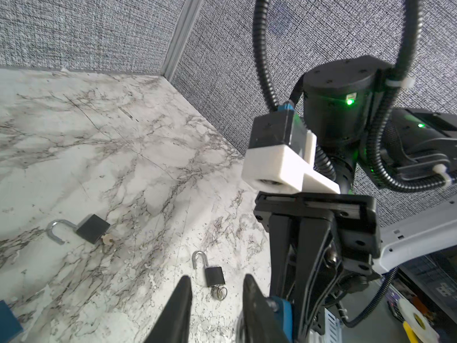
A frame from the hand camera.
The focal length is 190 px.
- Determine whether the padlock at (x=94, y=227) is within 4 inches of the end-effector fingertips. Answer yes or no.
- no
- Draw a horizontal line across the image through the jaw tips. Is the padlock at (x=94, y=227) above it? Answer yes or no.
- yes
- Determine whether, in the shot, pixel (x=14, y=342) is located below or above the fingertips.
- below
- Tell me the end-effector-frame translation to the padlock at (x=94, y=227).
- left: 6.7 inches; down: 3.8 inches; forward: 6.1 inches
